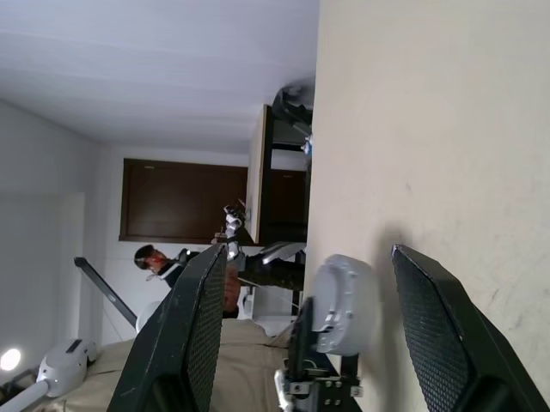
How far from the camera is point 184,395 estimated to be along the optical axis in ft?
0.213

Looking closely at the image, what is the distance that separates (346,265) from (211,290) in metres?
0.217

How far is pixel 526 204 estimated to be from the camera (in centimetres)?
18.8

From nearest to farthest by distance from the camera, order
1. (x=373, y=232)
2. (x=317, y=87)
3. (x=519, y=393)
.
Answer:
(x=519, y=393) → (x=373, y=232) → (x=317, y=87)

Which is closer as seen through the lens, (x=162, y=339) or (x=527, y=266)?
(x=162, y=339)

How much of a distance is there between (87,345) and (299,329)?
55.6 cm

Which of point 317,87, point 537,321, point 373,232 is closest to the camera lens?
point 537,321

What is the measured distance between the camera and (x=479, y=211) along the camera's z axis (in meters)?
0.222

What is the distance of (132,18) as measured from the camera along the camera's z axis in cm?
88.4

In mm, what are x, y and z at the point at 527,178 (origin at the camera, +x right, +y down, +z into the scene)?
(142, -13, 188)

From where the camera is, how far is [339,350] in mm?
269

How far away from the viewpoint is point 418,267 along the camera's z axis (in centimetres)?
8.8

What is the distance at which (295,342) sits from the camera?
29.9 cm

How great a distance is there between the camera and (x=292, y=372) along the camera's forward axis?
0.296 metres

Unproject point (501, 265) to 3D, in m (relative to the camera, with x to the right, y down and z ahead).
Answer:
(0.137, 0.038, 0.202)

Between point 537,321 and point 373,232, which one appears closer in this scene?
point 537,321

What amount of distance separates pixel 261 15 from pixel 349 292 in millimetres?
810

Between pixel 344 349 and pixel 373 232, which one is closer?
pixel 344 349

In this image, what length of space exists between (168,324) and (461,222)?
229mm

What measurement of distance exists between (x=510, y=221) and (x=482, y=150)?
52 millimetres

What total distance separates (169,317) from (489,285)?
0.211 m

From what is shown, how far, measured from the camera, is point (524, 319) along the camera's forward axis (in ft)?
0.602

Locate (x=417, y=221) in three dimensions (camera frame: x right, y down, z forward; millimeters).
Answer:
(125, 16, 294)
